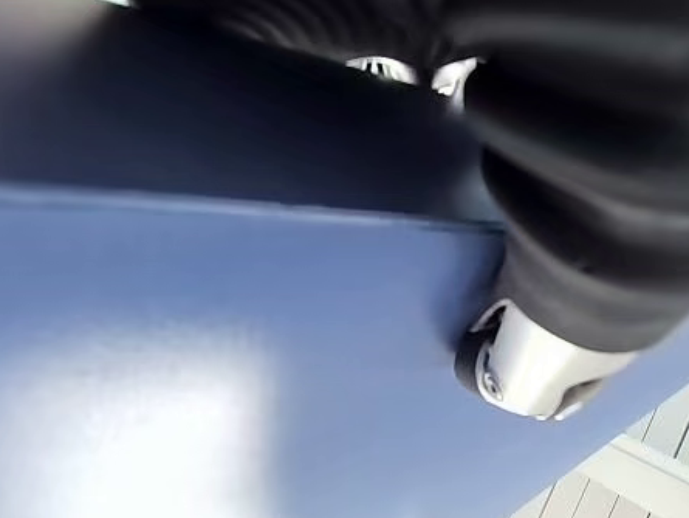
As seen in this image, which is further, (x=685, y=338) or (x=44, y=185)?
(x=685, y=338)

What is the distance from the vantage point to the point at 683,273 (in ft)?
0.185

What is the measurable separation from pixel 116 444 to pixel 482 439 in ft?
0.358

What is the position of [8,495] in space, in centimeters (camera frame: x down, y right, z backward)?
(4.1, -5.7, -8.3)

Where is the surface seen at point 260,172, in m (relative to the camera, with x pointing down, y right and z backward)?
(-0.011, -0.011, -0.067)

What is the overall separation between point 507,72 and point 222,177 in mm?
38

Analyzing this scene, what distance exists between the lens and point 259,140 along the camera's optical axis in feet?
0.238

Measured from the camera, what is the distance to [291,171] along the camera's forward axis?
69 mm

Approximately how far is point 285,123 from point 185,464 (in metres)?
0.069

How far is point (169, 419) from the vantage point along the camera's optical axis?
3.27 inches

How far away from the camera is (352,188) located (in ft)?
0.232

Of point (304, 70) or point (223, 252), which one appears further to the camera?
point (304, 70)

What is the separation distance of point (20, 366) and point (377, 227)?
0.167ft

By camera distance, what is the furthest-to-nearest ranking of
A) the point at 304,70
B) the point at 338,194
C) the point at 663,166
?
the point at 304,70, the point at 338,194, the point at 663,166

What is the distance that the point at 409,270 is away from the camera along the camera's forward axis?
7.6 cm

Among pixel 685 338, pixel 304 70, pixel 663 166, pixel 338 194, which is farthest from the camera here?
pixel 685 338

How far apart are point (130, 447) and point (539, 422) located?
12.0 centimetres

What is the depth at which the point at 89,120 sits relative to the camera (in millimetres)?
64

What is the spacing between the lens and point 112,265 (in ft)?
0.198

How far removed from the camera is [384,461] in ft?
0.440

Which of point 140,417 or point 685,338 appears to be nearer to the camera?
point 140,417

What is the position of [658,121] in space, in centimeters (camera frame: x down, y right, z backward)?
(-1.4, 3.2, -4.7)

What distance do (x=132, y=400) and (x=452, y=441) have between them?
10.0 cm
